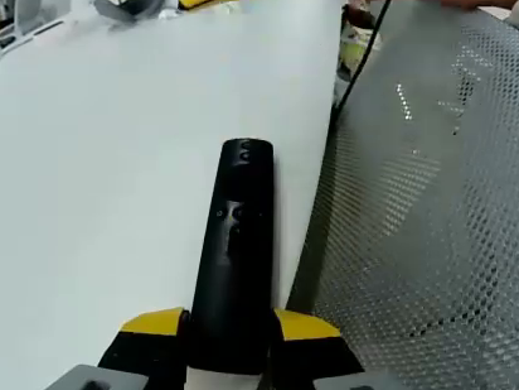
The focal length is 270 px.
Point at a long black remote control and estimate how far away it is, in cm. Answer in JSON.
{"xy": [232, 309], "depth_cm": 10.1}
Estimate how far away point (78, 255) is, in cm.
14.2
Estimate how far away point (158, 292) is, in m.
0.130
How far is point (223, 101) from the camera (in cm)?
25.1
